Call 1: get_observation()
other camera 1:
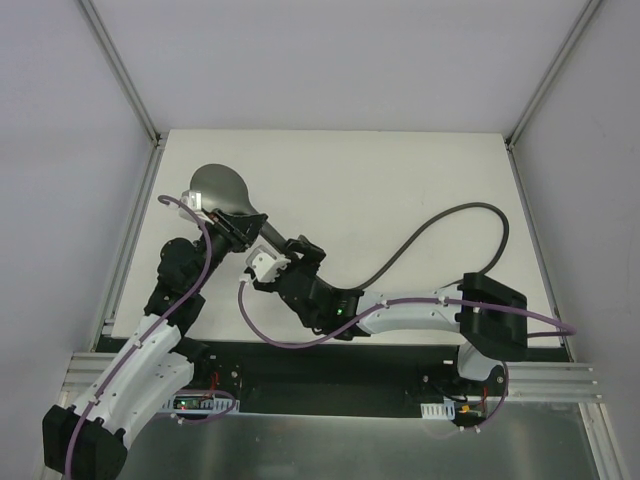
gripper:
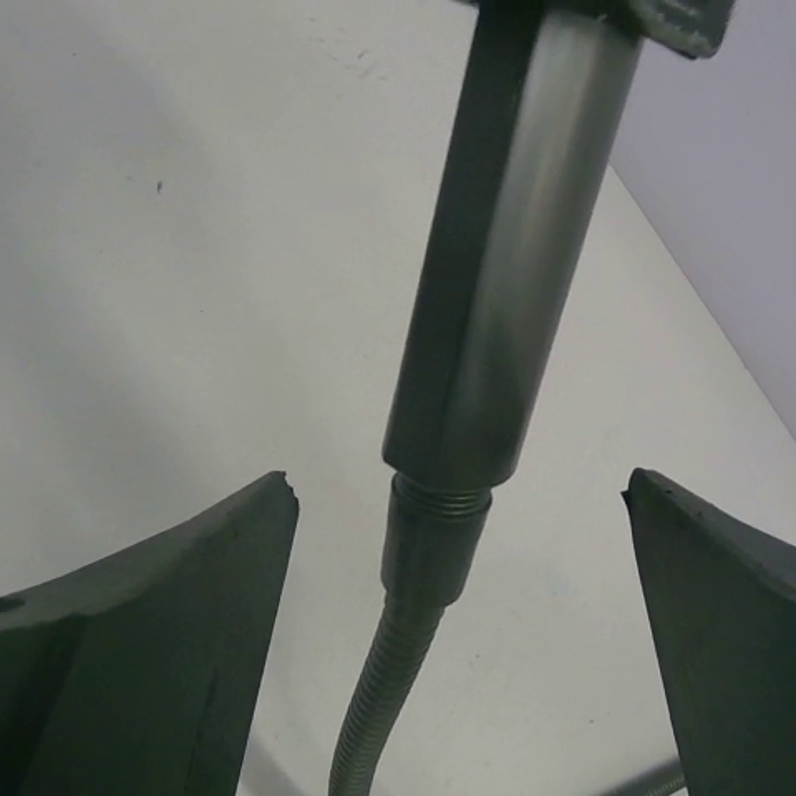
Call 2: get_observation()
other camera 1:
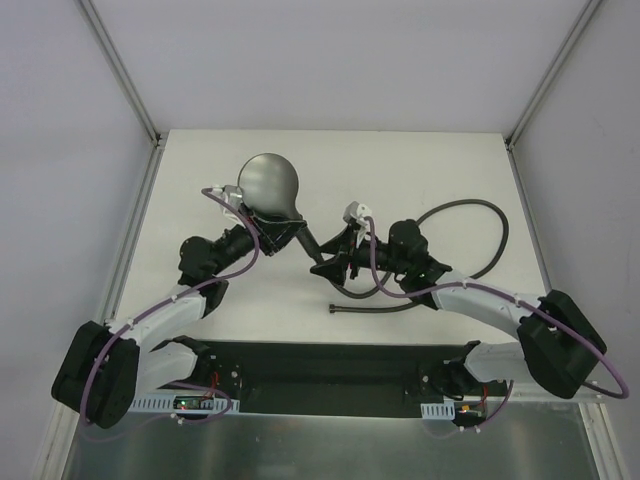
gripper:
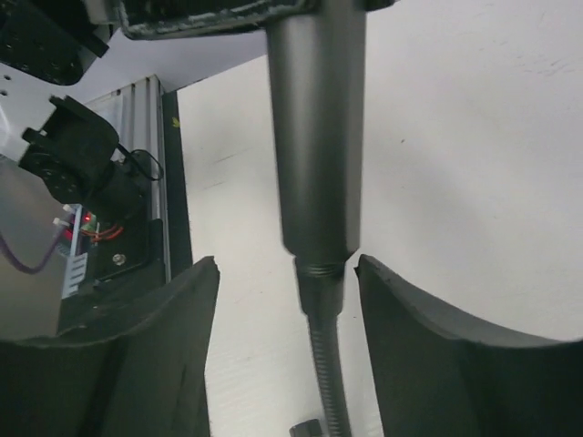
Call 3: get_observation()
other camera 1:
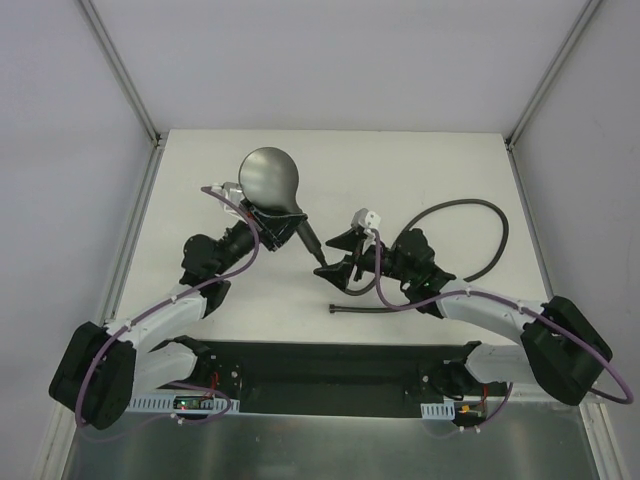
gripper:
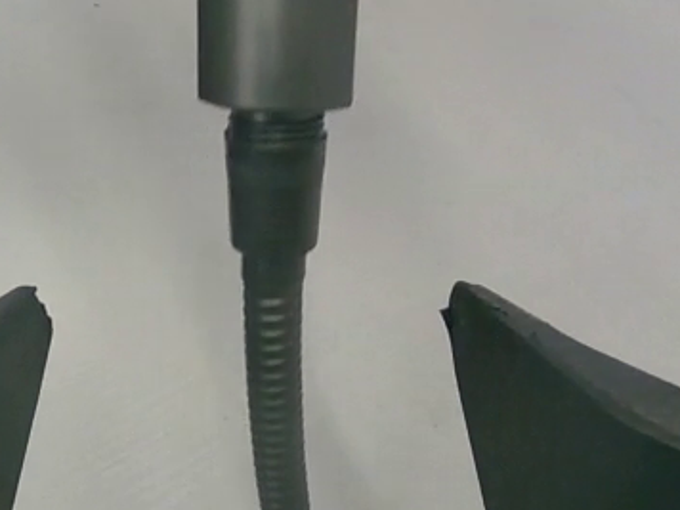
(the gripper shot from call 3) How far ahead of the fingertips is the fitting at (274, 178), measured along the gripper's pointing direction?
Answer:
Approx. 1.3 centimetres.
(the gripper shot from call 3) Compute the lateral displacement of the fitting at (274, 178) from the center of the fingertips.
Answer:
0.5 centimetres right or so.
